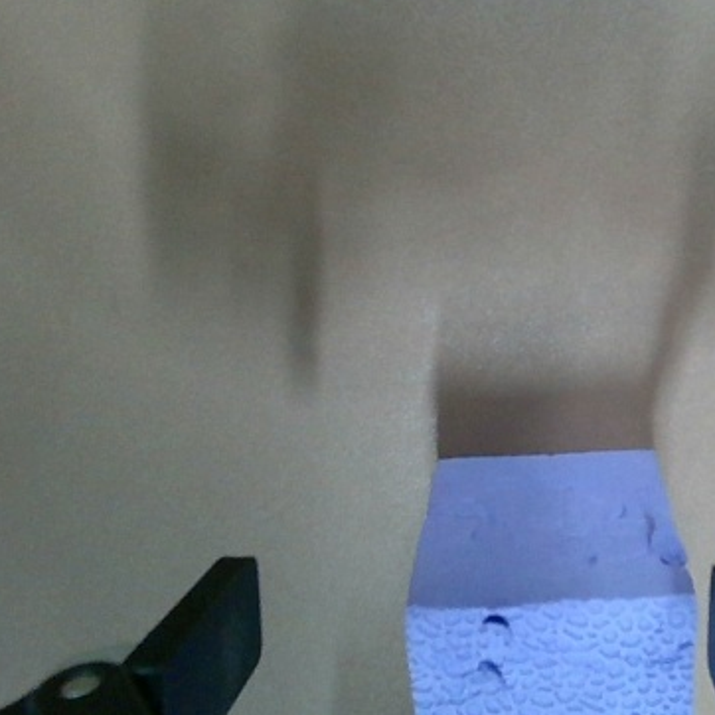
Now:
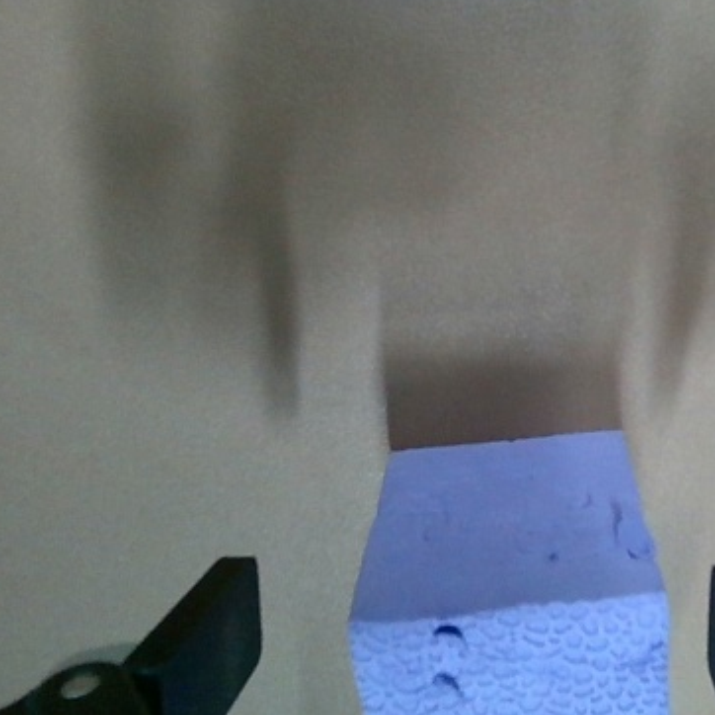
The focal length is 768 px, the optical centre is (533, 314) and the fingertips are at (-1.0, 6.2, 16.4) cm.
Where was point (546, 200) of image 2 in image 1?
[580, 213]
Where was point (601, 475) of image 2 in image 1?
[635, 489]
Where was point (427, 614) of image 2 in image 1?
[478, 604]
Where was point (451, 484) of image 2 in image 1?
[496, 491]
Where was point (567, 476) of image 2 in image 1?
[604, 489]
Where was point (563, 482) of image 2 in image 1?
[601, 495]
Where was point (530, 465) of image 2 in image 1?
[569, 477]
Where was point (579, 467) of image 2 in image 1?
[615, 481]
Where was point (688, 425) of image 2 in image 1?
out of view
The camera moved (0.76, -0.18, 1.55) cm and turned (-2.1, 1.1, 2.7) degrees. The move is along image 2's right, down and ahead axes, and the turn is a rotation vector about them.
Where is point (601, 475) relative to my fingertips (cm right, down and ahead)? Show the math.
Same point in image 1: (635, 489)
Lens distortion: small
With the camera's turn undone = (635, 489) rotated by (2.1, -1.1, -2.7) degrees = (627, 455)
Shift in x = 627 − 601 = 26 px
Pixels from centre = 627 − 533 = 94 px
Depth = (focal length × move right − pixels from centre × move ahead) / shift = (768 × 0.76 − 94 × 1.55) / 26 = (583.68 − 145.7) / 26 = 437.98 / 26 = 16.8 cm
Right of the camera = (x − centre x) × depth / focal length = (601 − 533) × 16.8 / 768 = 1.5 cm
Down from the camera = (y − centre y) × depth / focal length = (475 − 314) × 16.8 / 768 = 3.5 cm
From the fingertips = (right, down, depth) − fingertips = (1.5, 3.5, 16.8) − (-1.0, 6.2, 16.4) = (2.5, -2.7, 0.4) cm
Between the fingers? no
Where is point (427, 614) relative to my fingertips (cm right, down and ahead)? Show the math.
Same point in image 1: (478, 604)
Lens distortion: small
With the camera's turn undone = (478, 604) rotated by (2.1, -1.1, -2.7) degrees = (477, 575)
Shift in x = 477 − 427 = 50 px
Pixels from centre = 477 − 533 = -56 px
Depth = (focal length × move right − pixels from centre × move ahead) / shift = (768 × 0.76 − (-56) × 1.55) / 50 = (583.68 − (-86.8)) / 50 = 670.48 / 50 = 13.4 cm
Right of the camera = (x − centre x) × depth / focal length = (427 − 533) × 13.4 / 768 = -1.8 cm
Down from the camera = (y − centre y) × depth / focal length = (614 − 314) × 13.4 / 768 = 5.2 cm
From the fingertips = (right, down, depth) − fingertips = (-1.8, 5.2, 13.4) − (-1.0, 6.2, 16.4) = (-0.8, -1.0, -3.0) cm
Between the fingers? maybe
